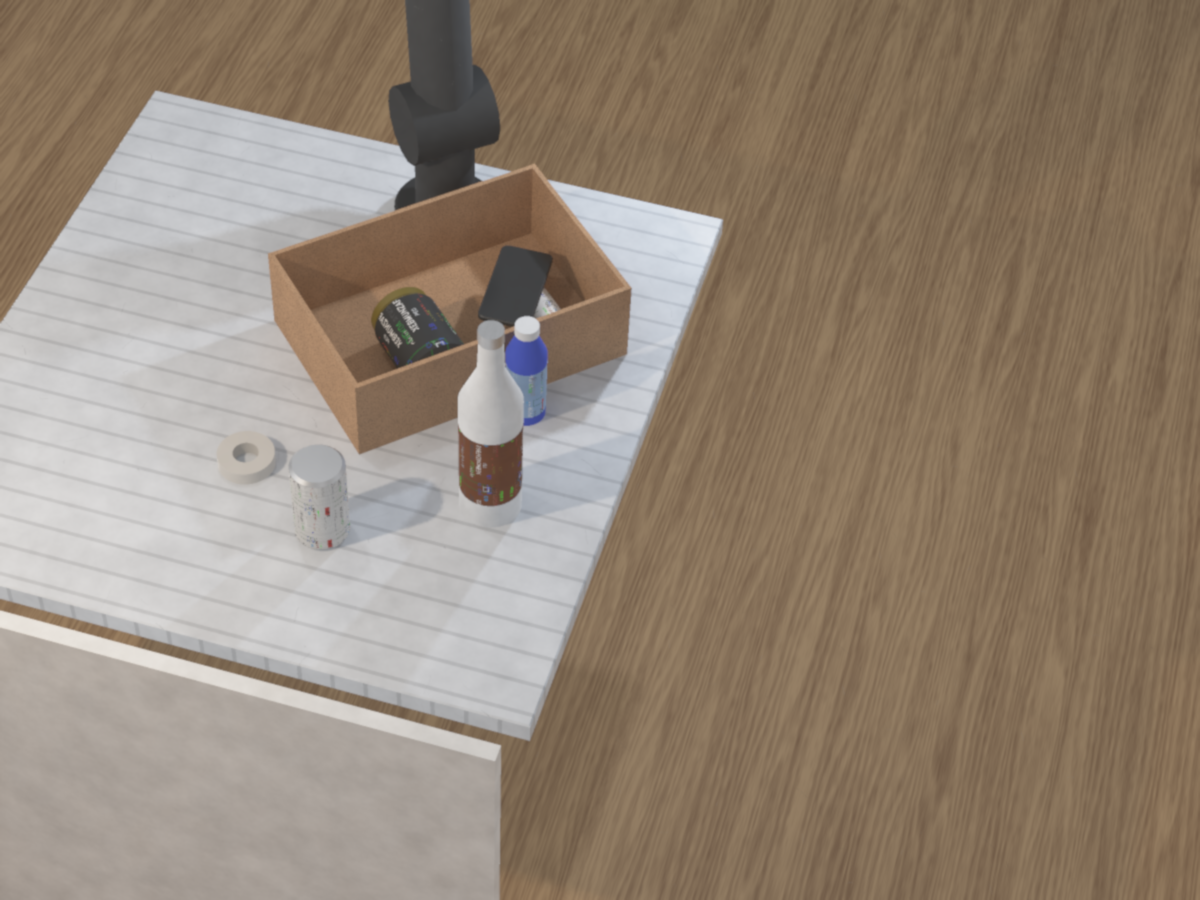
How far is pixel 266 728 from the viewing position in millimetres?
2393

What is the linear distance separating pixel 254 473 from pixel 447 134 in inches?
20.02

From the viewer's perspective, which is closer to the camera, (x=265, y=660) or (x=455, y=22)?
(x=265, y=660)

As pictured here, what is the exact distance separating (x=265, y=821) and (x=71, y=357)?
703 mm

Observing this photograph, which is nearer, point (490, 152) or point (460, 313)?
point (460, 313)

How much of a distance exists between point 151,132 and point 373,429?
677mm

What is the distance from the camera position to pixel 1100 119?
4.502m

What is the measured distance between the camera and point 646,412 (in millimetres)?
2861

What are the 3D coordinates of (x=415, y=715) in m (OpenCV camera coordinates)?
(-0.285, 0.410, 3.497)

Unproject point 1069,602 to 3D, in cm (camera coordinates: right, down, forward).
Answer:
(76.5, 24.8, 369.3)

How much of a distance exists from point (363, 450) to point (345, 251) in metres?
0.283

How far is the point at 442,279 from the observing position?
300.0 centimetres

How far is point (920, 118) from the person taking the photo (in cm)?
448.2

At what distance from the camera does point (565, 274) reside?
3.006 meters

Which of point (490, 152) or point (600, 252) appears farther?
point (490, 152)

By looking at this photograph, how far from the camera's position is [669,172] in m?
4.348

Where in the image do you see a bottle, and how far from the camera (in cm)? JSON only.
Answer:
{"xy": [529, 368], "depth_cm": 276.0}

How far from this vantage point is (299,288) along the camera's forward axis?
2.915 metres
